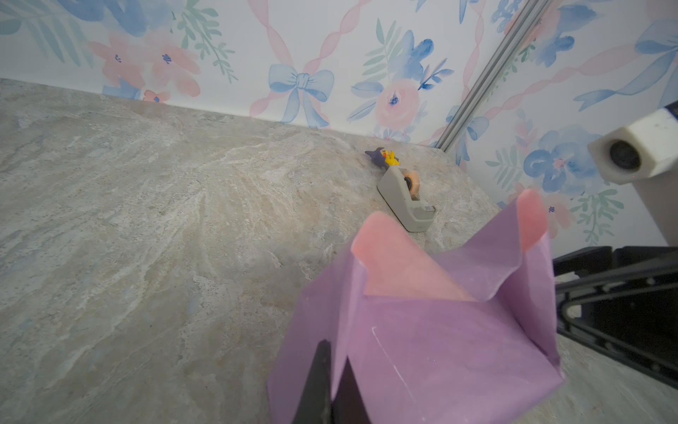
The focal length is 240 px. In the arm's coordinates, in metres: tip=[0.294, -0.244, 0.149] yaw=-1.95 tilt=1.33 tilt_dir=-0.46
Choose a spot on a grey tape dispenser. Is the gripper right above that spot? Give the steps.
Grey tape dispenser: pixel (405, 198)
Where the gripper would land: below the image
Error right in the image ≈ 0.170 m
Error up in the image ≈ 0.292 m
Image right, in the arm's axes = (cos(yaw), sin(yaw)) = (cos(-1.95), sin(-1.95)) = (-0.370, -0.929)
Image up, in the arm's axes = (-sin(yaw), cos(yaw)) = (0.929, -0.370)
Move = error right * image right + error up * image up = 0.170 * (-0.370, -0.929) + 0.292 * (0.929, -0.370) = (0.208, -0.266) m
New position = tip + move = (0.294, -0.244) + (0.208, -0.266) = (0.502, -0.510) m
Distance to move = sqrt(0.208^2 + (-0.266)^2) = 0.338 m
Lined up (within 0.02 m)? 0.338 >= 0.02, so no
